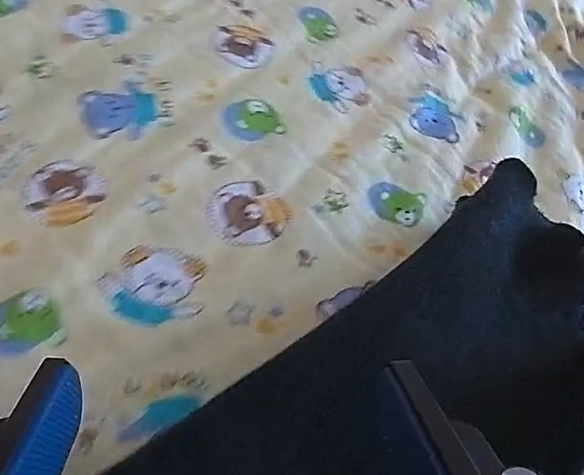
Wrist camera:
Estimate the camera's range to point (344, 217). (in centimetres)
24.0 cm
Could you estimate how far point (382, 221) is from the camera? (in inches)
9.6 in
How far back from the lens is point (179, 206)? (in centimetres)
22.0 cm
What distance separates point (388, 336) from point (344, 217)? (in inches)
2.9 in
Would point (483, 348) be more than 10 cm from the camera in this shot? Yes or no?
yes
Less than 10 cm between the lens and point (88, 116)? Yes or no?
no
